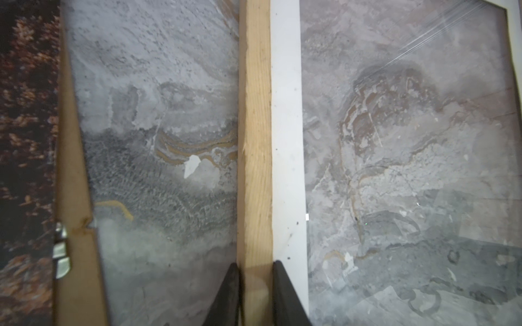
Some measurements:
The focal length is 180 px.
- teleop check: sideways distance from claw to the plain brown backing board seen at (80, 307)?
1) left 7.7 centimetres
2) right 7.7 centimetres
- 1)
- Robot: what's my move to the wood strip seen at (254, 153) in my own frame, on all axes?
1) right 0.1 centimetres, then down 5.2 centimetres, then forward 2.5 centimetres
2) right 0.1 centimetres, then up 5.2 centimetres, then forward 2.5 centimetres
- 2)
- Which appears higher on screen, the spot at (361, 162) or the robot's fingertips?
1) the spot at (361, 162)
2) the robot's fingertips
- 1)
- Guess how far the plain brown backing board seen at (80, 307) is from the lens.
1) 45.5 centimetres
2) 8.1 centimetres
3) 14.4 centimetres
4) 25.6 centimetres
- 2)
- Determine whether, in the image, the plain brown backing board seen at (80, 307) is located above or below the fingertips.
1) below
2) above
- 1)
